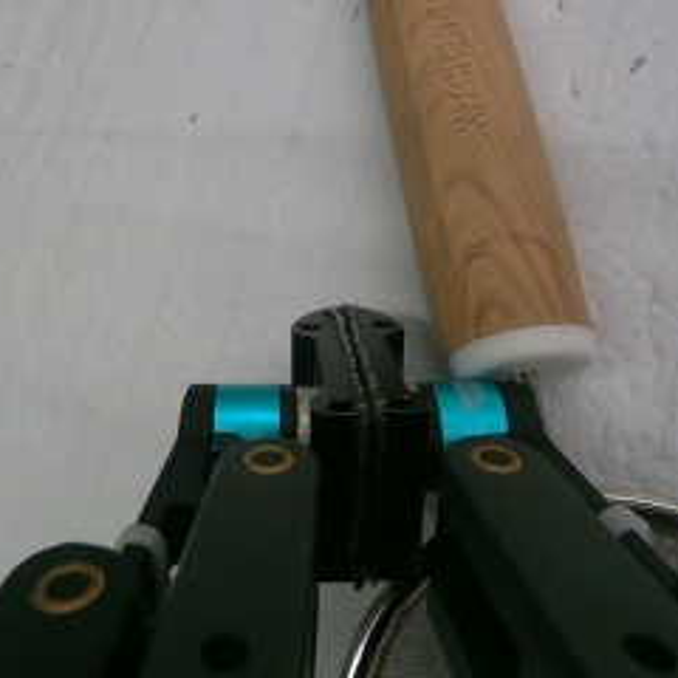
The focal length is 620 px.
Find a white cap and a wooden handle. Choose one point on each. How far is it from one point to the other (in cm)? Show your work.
White cap: pixel (526, 348), depth ≈ 8.3 cm
Wooden handle: pixel (481, 182), depth ≈ 9.0 cm
Difference in the image plane ≈ 2.5 cm
Depth difference = 9.0 - 8.3 = 0.7 cm
Total distance = sqrt(difference in the image plane^2 + depth difference^2) = sqrt(2.5^2 + 0.7^2) = 2.6 cm
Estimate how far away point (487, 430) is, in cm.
7.6
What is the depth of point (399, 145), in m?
0.104
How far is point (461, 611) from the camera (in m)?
0.068
